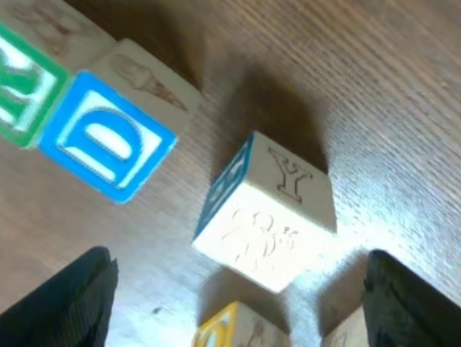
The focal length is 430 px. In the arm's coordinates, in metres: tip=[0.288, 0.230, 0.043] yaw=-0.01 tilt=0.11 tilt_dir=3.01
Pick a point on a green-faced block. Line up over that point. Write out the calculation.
Green-faced block: at (4, 82)
Where the gripper would land: (244, 212)
Offset right in the picture ≈ -0.061 m
Offset up in the picture ≈ 0.034 m
Picture right, in the arm's axes = (cos(yaw), sin(yaw)) = (cos(-0.01), sin(-0.01)) = (1.000, -0.010)
Picture up, in the arm's axes = (-sin(yaw), cos(yaw)) = (0.010, 1.000)
Move = offset right * picture right + offset up * picture up = -0.061 * (1.000, -0.010) + 0.034 * (0.010, 1.000) = (-0.061, 0.035) m
New position = tip + move = (0.288, 0.230) + (-0.061, 0.035) = (0.227, 0.265) m
Distance to move = sqrt((-0.061)^2 + 0.035^2) = 0.070 m
Lined up before moving (within 0.02 m)? 0.070 >= 0.02, so no
